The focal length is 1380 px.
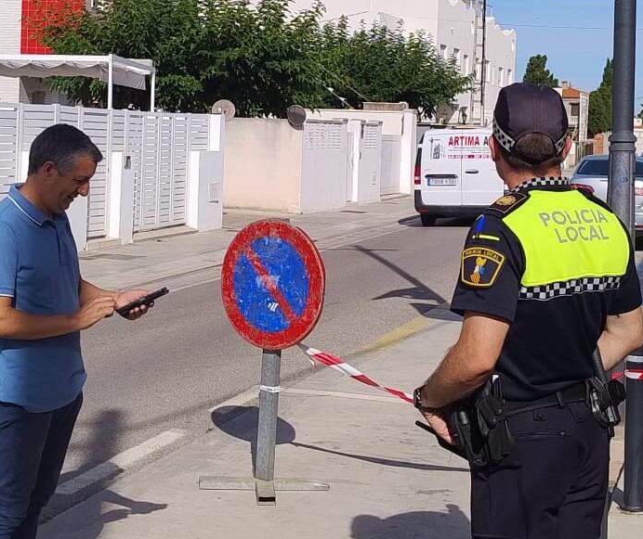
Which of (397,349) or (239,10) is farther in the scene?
(239,10)

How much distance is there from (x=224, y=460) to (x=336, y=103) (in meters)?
41.6

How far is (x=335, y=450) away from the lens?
8008 millimetres

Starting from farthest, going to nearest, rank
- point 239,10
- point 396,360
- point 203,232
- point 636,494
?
point 239,10
point 203,232
point 396,360
point 636,494

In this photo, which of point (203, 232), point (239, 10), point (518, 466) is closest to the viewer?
point (518, 466)

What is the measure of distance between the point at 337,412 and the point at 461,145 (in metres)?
18.4

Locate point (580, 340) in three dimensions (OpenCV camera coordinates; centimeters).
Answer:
(64, 17, 341)

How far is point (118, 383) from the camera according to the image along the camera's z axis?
10.3 m

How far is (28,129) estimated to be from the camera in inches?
729

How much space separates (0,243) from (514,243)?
71.0 inches

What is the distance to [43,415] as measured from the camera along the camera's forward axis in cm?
446

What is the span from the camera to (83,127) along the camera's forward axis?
2040 centimetres

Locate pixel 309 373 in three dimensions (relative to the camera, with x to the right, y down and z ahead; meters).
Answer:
(-0.09, 0.83, 11.06)

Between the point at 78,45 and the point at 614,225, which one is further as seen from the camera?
the point at 78,45

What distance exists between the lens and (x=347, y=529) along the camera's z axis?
6319mm

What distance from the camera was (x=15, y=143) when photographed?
59.7 feet

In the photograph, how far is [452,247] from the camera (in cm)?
2322

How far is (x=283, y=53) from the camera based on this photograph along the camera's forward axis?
1178 inches

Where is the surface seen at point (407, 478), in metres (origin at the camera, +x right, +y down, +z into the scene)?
(0.46, 1.12, 7.36)

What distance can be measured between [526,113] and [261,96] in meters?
27.4

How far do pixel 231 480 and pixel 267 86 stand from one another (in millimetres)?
24010

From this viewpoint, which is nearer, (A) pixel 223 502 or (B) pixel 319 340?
(A) pixel 223 502

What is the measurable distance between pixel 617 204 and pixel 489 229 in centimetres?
293
